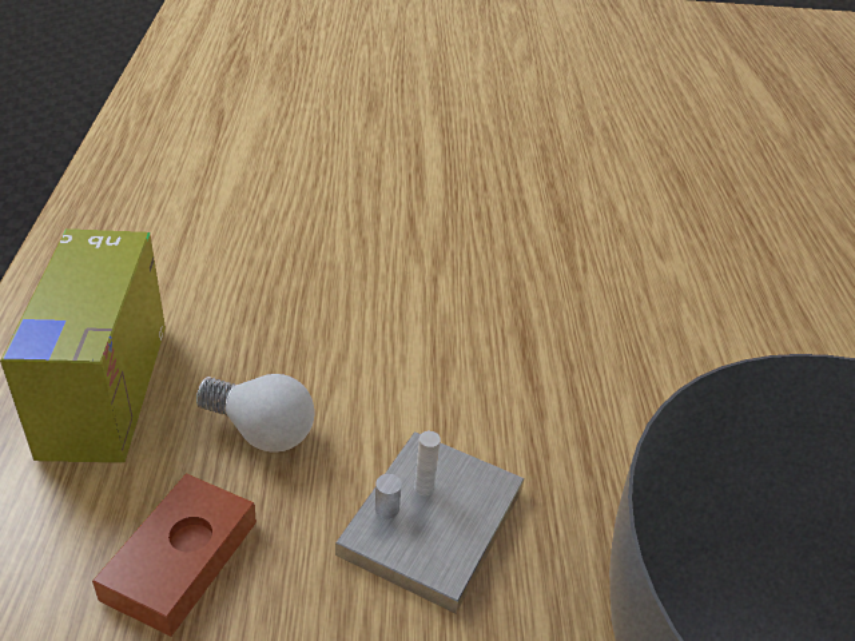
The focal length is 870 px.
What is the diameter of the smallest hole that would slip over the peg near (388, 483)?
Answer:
12 millimeters.
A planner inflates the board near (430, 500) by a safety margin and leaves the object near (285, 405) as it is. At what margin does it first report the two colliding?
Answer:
44 millimeters.
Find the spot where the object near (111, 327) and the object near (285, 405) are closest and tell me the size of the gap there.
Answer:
32 millimeters.
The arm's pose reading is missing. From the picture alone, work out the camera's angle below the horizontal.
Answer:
40 degrees.
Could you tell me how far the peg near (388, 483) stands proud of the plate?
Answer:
18 millimeters.
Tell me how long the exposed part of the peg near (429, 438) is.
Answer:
35 millimeters.
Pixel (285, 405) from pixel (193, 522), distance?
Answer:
68 millimeters.
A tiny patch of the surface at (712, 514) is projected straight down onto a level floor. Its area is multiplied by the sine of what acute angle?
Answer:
26 degrees.
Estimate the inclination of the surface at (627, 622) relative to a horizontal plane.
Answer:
85 degrees.
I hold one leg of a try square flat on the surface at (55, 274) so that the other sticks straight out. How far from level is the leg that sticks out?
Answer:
90 degrees.
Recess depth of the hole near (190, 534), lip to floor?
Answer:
6 millimeters.
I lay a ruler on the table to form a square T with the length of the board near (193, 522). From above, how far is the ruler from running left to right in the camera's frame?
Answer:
21 degrees.
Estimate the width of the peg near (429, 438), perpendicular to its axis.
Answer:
10 millimeters.
